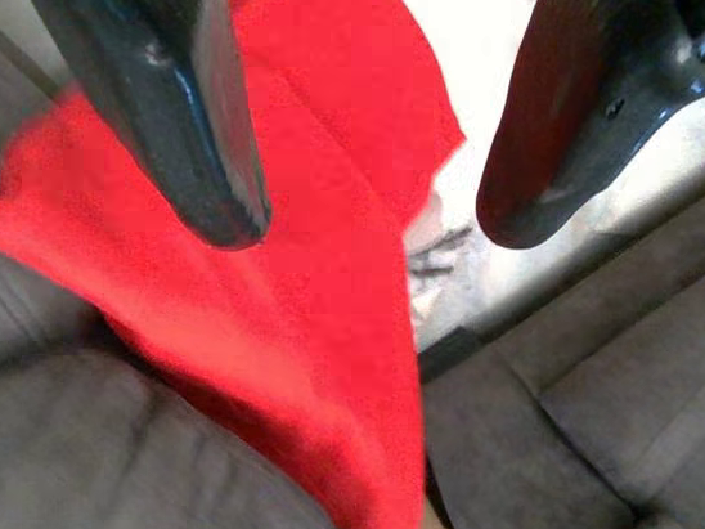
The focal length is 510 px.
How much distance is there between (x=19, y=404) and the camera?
19.3cm

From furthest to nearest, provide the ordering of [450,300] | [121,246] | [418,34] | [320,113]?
[450,300], [418,34], [320,113], [121,246]

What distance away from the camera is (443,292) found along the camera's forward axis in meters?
0.94

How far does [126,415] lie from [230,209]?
0.15 m

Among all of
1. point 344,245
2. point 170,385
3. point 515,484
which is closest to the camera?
point 170,385

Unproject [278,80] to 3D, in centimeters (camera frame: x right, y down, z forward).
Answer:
(-5.3, -13.3, 36.4)

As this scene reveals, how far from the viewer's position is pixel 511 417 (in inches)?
33.03

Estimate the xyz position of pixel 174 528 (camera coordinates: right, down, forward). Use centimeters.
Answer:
(-6.3, 9.3, 18.2)

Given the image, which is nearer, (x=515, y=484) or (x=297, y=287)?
(x=297, y=287)

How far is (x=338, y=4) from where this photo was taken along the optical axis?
0.45m

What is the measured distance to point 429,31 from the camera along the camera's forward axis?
63.6cm

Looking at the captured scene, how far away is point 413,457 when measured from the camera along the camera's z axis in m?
0.37

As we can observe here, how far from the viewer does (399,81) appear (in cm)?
52.4

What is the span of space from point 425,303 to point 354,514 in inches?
24.84

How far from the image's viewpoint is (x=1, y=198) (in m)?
0.20

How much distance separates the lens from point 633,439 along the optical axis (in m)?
0.73

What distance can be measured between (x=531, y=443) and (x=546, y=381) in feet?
0.35

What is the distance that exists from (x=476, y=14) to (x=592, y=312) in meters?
0.54

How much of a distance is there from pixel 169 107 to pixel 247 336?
0.19 m

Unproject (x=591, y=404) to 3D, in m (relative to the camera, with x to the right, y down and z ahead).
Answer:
(0.365, 0.215, 0.781)

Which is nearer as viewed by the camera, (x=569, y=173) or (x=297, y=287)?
(x=569, y=173)

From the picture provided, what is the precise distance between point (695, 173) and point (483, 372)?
607 millimetres

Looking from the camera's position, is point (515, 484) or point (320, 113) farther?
point (515, 484)
